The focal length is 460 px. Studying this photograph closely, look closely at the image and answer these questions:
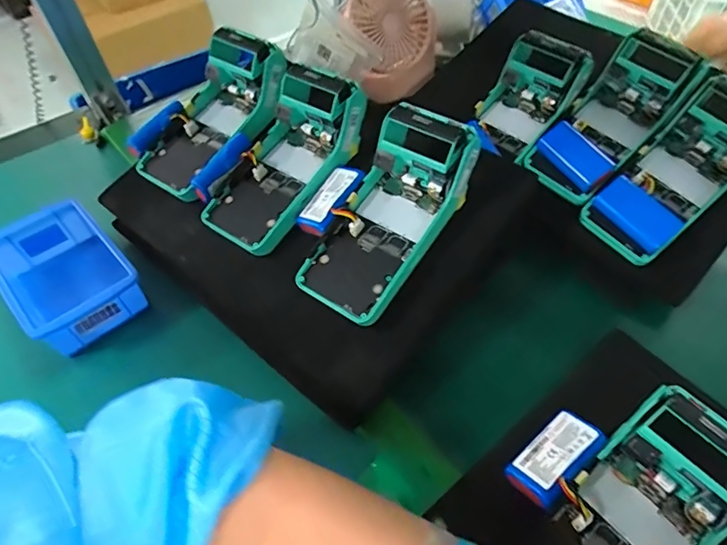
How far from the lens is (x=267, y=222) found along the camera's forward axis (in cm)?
39.4

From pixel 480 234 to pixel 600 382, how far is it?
0.494 ft

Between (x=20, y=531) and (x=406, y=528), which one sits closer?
(x=20, y=531)

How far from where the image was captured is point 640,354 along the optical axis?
1.284 feet

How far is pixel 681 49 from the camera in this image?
415 millimetres

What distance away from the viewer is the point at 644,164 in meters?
0.435

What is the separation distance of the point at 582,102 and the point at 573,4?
35.4cm

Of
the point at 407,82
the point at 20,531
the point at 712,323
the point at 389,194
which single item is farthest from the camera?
the point at 407,82

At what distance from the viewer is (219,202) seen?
0.411 m

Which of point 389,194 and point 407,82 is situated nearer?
point 389,194

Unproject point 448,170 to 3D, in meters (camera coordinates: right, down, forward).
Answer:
(0.065, -0.078, 0.352)

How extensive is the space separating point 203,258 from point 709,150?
1.517 feet

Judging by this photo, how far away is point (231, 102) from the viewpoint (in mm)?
469

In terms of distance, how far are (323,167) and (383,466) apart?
250mm

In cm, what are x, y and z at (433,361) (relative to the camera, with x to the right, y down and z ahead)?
(5.7, 7.3, 37.7)

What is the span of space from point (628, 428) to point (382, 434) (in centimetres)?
17.1

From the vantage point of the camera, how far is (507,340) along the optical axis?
0.424 metres

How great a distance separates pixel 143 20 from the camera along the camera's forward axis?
1.244m

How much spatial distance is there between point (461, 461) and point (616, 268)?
239 mm

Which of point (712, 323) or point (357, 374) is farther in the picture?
point (712, 323)

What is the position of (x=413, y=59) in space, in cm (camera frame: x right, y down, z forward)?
(6.4, -27.2, 59.3)

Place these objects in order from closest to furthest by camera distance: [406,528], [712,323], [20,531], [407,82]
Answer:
[20,531]
[406,528]
[712,323]
[407,82]

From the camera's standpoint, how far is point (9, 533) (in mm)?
169
